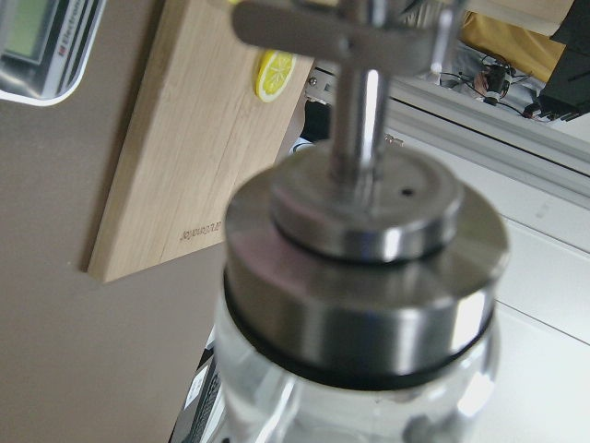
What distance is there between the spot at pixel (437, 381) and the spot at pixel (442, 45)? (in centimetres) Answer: 14.2
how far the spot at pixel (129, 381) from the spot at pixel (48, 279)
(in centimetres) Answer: 22.3
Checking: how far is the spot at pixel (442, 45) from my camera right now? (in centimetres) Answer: 14.2
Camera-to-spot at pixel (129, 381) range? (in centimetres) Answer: 45.3
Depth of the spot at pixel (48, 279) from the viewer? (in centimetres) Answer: 27.5
